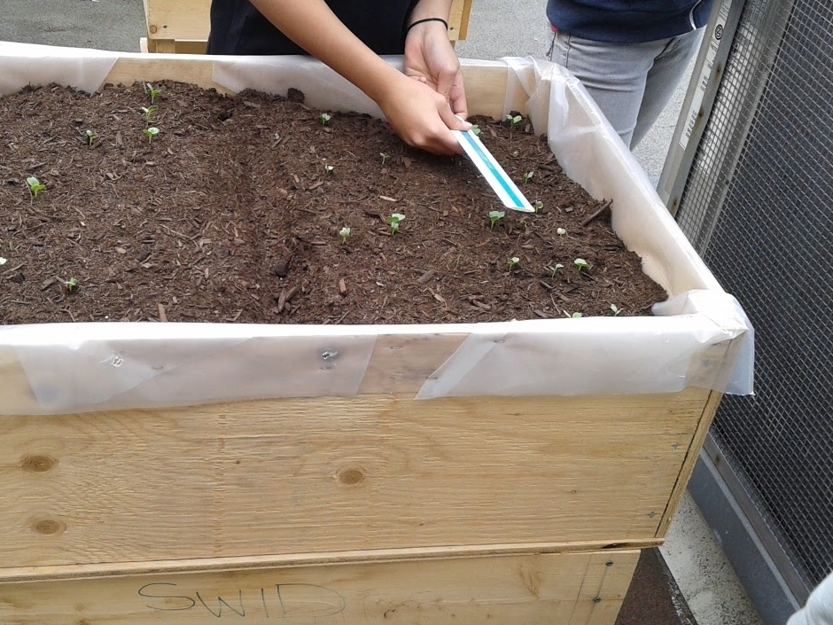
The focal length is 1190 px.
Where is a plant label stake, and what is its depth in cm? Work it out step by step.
Location: (492, 172)
Endpoints: (458, 130), (526, 211)
Size in the image = √((526 - 458)² + (211 - 130)²) = 106 px
True size ≈ 13.6 cm
Depth = focal length · true size / size in the image = 1190 · 13.6 / 106 = 152.7 cm
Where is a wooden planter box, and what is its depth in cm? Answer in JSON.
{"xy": [277, 452], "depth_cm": 128.5}
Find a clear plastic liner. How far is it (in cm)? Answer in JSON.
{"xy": [241, 347], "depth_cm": 120.0}
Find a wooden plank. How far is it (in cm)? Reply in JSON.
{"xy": [284, 475], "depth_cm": 130.2}
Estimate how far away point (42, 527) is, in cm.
129.9
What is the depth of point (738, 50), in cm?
185.9
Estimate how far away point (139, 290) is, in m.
1.356
